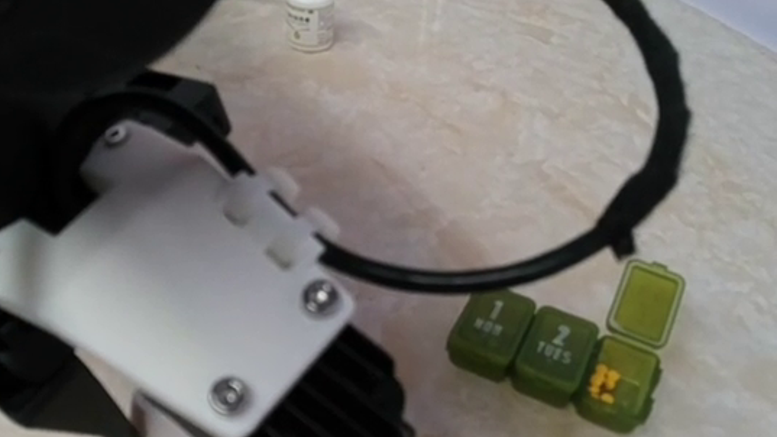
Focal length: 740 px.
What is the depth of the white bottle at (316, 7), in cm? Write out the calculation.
Actual size: about 3.2 cm
Edges: (287, 7), (333, 7)
Size in the image = 333 - 287 = 46 px
Distance = focal length * actual size / size in the image = 740 * 3.2 / 46 = 51.5 cm
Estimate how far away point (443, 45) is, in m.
0.529
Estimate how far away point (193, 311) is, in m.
0.131
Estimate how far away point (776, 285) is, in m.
0.363
